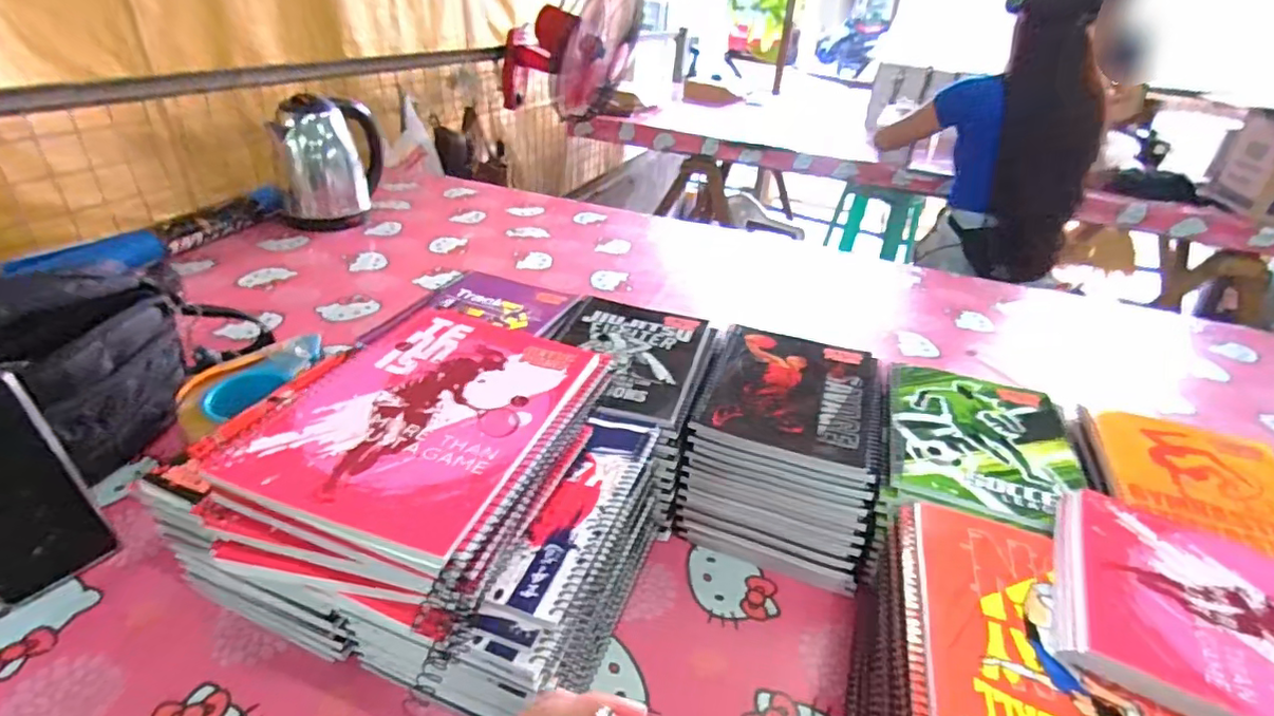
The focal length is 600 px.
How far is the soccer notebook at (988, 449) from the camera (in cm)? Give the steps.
Endpoints: (888, 432), (1088, 482)
Physical size ≈ 18.3 cm
Size in the image = sqrt((1088 - 888)^2 + (482 - 432)^2) = 206 px
Distance = focal length * physical size / size in the image = 600 * 18.3 / 206 = 53.3 cm
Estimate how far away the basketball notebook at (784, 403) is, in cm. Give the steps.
Endpoints: (707, 383), (879, 420)
Physical size ≈ 16.8 cm
Size in the image = sqrt((879 - 707)^2 + (420 - 383)^2) = 176 px
Distance = focal length * physical size / size in the image = 600 * 16.8 / 176 = 57.3 cm
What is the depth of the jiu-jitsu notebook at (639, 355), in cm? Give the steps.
Endpoints: (547, 333), (700, 378)
Physical size ≈ 16.1 cm
Size in the image = sqrt((700 - 547)^2 + (378 - 333)^2) = 159 px
Distance = focal length * physical size / size in the image = 600 * 16.1 / 159 = 60.8 cm
